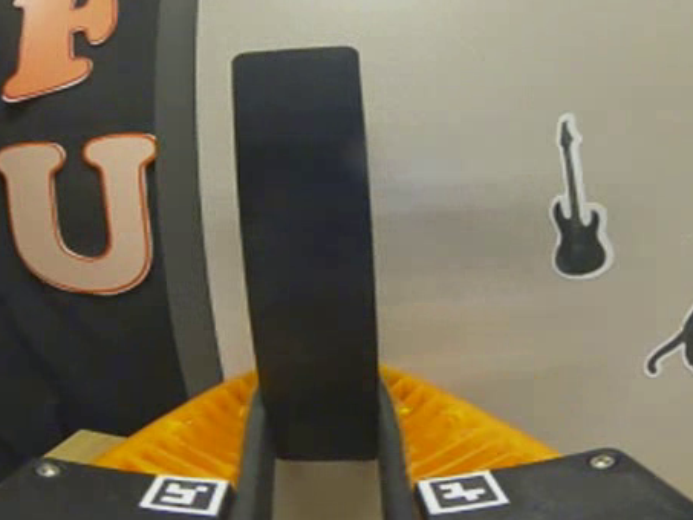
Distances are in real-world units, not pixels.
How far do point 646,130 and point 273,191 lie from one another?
14.6cm

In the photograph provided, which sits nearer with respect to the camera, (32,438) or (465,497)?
(465,497)

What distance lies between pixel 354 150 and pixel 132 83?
1.491 ft

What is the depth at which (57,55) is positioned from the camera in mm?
454

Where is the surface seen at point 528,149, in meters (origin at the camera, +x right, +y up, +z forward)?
(0.066, 0.043, 0.162)

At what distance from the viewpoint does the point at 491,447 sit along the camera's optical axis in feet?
0.34

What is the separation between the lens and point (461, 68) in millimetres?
159

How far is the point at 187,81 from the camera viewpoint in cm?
15.7

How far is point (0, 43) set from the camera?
0.45 meters

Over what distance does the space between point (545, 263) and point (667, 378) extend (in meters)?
0.09

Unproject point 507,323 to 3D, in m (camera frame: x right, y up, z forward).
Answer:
(0.058, -0.028, 0.170)

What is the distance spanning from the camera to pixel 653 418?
17.4 cm

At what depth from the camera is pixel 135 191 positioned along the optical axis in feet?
1.59

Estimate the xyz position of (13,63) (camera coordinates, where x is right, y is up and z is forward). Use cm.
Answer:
(-42.0, 26.2, 45.7)

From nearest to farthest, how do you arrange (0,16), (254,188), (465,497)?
(465,497) < (254,188) < (0,16)

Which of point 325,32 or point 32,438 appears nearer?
point 325,32

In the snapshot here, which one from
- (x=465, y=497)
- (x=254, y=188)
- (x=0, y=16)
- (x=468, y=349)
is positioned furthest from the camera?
(x=0, y=16)

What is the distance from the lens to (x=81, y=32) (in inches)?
17.72

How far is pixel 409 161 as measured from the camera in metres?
0.16

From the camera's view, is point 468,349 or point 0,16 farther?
point 0,16

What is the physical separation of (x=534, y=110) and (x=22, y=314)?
2.067ft

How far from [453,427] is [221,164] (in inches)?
4.59

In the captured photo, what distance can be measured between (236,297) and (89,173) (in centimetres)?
42.7
